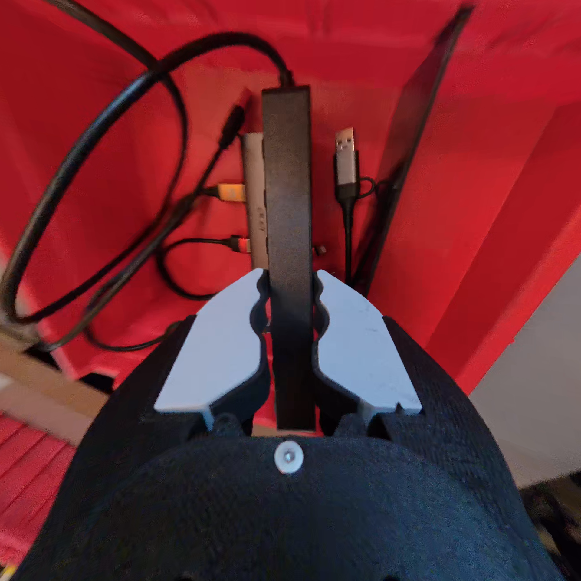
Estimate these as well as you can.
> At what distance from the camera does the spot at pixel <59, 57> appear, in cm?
~12.6 cm
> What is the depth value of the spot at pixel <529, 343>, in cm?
~20.9 cm
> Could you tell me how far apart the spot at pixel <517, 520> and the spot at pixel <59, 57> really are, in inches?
~9.6 in
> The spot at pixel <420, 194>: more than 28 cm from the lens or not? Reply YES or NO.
NO
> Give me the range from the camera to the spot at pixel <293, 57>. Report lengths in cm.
~11.9 cm
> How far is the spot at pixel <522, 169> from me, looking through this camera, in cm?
~15.0 cm
